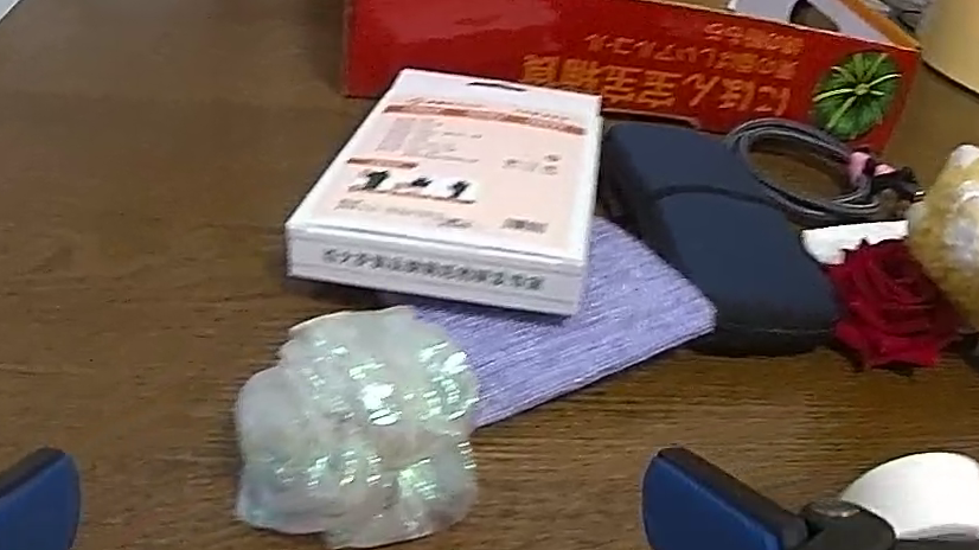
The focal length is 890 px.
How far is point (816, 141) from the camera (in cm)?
42.6
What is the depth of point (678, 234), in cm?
31.8
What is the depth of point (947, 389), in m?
0.29
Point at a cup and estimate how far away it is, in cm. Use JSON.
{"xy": [920, 496], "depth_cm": 18.8}
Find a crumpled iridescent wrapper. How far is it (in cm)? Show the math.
Pixel: (356, 432)
Opposite edges: (235, 432), (475, 426)
Apparent size = sqrt((475 - 235)^2 + (432 - 426)^2) = 240 px
Physical size ≈ 5.8 cm
Distance from the camera = focal length * physical size / apparent size = 890 * 5.8 / 240 = 21.5 cm
